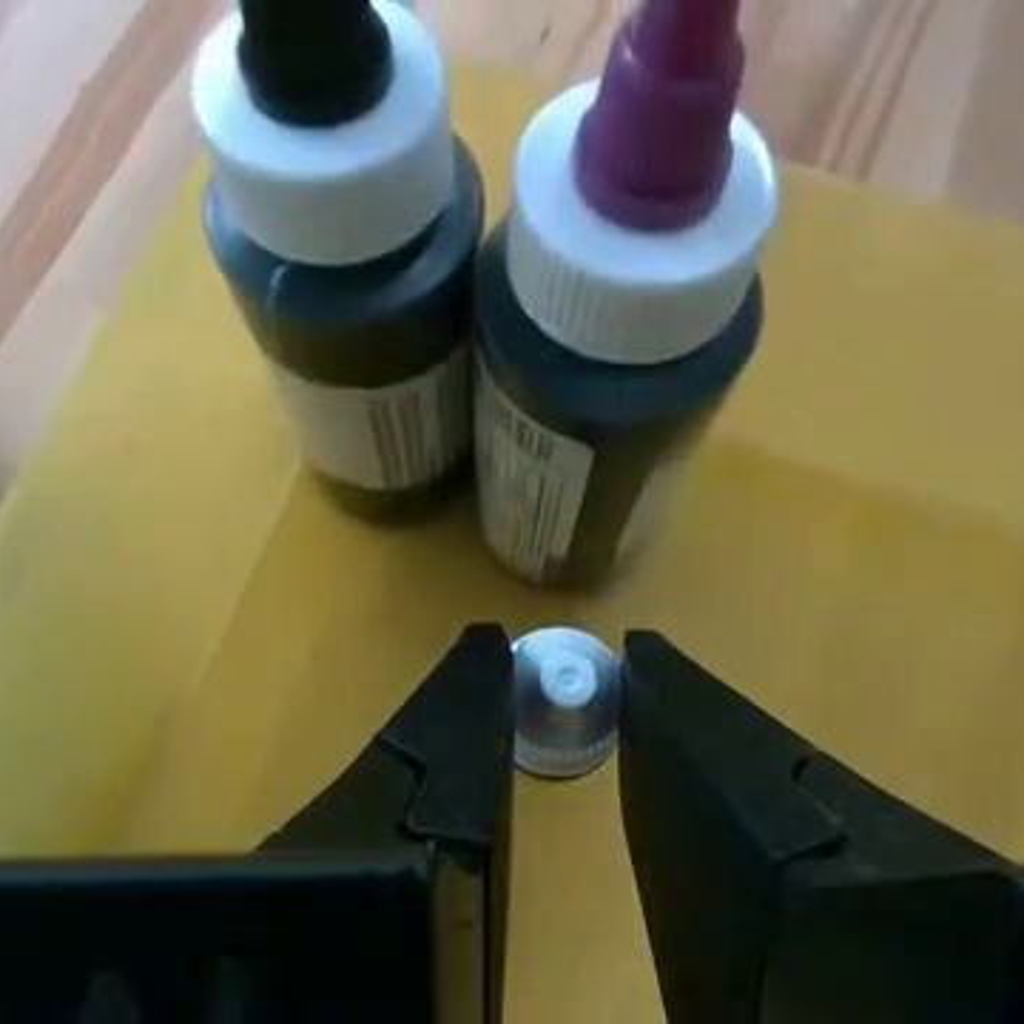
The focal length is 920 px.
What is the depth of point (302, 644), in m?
0.171
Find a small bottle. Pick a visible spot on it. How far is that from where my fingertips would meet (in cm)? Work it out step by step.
Where the fingertips would meet: at (587, 682), depth ≈ 11.0 cm
Small bottle: at (561, 701), depth ≈ 9.9 cm
Ahead = object depth - fingertip depth = 9.9 - 11.0 = -1.1 cm
Right of the fingertips ≈ -0.4 cm
Down from the fingertips ≈ 0.0 cm
Distance = √(ahead² + right² + down²) = √((-1.1)² + (-0.4)² + 0.0²) = 1.2 cm
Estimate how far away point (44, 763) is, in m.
0.162
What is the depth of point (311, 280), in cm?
10.6
